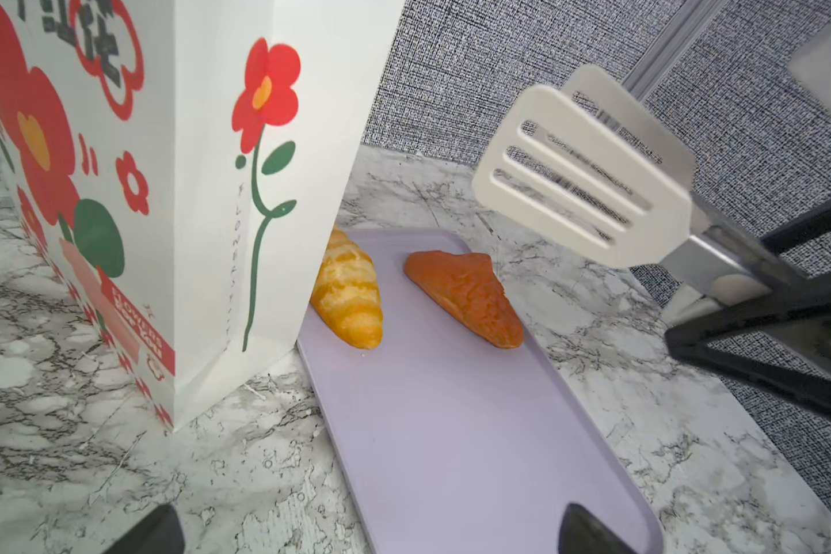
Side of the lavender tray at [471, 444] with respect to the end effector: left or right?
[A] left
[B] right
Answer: [B] right
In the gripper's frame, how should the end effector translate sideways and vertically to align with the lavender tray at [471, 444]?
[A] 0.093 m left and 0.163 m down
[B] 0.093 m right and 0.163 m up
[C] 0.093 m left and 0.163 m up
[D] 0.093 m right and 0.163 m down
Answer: [D] 0.093 m right and 0.163 m down
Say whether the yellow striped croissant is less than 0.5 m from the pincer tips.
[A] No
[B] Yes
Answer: [B] Yes
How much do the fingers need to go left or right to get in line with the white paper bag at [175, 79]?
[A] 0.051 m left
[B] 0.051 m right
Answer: [A] 0.051 m left
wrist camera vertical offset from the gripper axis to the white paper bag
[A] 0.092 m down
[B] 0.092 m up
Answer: [B] 0.092 m up
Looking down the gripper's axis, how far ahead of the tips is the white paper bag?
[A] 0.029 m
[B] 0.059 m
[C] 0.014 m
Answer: [B] 0.059 m
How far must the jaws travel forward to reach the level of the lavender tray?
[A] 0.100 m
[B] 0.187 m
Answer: [B] 0.187 m
